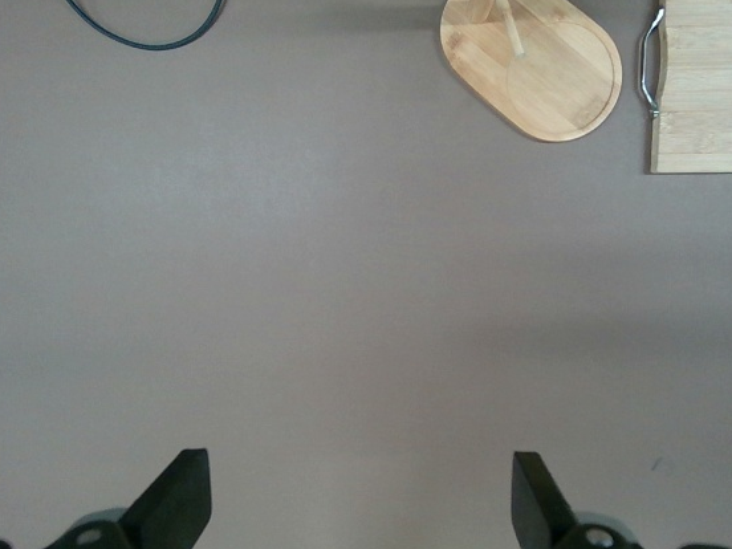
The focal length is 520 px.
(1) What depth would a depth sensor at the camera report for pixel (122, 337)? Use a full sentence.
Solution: Relative to the camera, pixel (122, 337) sits at a depth of 65.0 cm.
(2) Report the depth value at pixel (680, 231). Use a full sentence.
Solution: The distance from the camera to pixel (680, 231) comes out to 58.3 cm.
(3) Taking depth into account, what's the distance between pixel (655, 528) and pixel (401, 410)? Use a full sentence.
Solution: A string stretched from pixel (655, 528) to pixel (401, 410) would measure 36.5 cm.
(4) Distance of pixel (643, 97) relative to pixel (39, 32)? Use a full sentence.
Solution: Measured in 3D, the distance from pixel (39, 32) to pixel (643, 97) is 69.4 cm.
